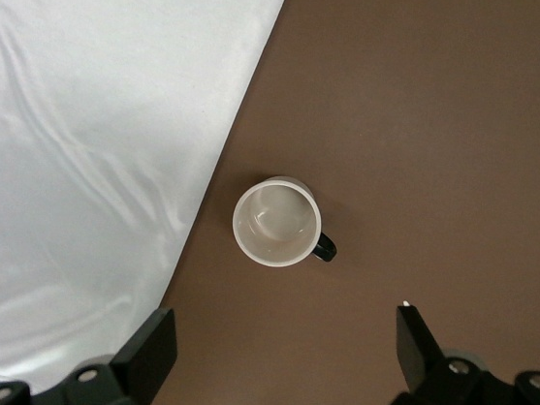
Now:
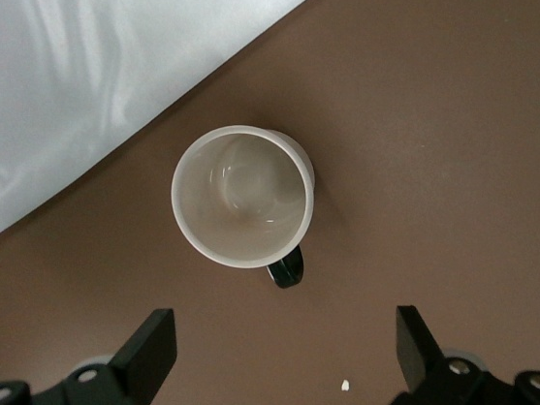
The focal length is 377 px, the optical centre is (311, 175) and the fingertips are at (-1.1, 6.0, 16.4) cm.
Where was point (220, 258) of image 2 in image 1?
[285, 263]
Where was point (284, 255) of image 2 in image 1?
[317, 240]
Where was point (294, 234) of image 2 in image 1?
[316, 229]
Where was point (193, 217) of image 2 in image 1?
[258, 251]
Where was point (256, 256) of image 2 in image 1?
[302, 251]
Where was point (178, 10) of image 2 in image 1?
[176, 143]
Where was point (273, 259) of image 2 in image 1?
[311, 248]
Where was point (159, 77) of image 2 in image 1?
[187, 187]
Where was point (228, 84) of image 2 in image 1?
[228, 167]
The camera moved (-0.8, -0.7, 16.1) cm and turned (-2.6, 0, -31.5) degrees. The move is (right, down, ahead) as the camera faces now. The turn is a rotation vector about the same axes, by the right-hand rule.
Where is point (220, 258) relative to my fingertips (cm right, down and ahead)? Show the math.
In image 1: (285, 263)
Lens distortion: small
With the camera's turn undone = (285, 263) rotated by (2.6, 0, 31.5) degrees = (248, 220)
Shift in y = 220 - 258 = -38 px
Pixels from centre = 220 - 175 = 45 px
Depth = (focal length × move down - pixels from centre × move ahead) / shift = (377 × (-0.7) - 45 × 16.1) / (-38) = (-263.9 - 724.5) / (-38) = -988.4 / (-38) = 26.0 cm
Right of the camera = (x - centre x) × depth / focal length = (220 - 311) × 26.0 / 377 = -6.3 cm
Down from the camera = (y - centre y) × depth / focal length = (258 - 175) × 26.0 / 377 = 5.7 cm
From the fingertips = (right, down, depth) - fingertips = (-6.3, 5.7, 26.0) - (-1.1, 6.0, 16.4) = (-5.2, -0.3, 9.6) cm
Between the fingers? no
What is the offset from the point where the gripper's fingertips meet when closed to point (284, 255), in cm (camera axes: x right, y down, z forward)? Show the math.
In image 1: (317, 240)
Lens distortion: small
With the camera's turn undone = (317, 240) rotated by (2.6, 0, 31.5) degrees = (287, 217)
Shift in y = 217 - 255 = -38 px
Pixels from centre = 217 - 175 = 42 px
Depth = (focal length × move down - pixels from centre × move ahead) / shift = (377 × (-0.7) - 42 × 16.1) / (-38) = (-263.9 - 676.2) / (-38) = -940.1 / (-38) = 24.7 cm
Right of the camera = (x - centre x) × depth / focal length = (284 - 311) × 24.7 / 377 = -1.8 cm
Down from the camera = (y - centre y) × depth / focal length = (255 - 175) × 24.7 / 377 = 5.2 cm
From the fingertips = (right, down, depth) - fingertips = (-1.8, 5.2, 24.7) - (-1.1, 6.0, 16.4) = (-0.7, -0.8, 8.3) cm
Between the fingers? no
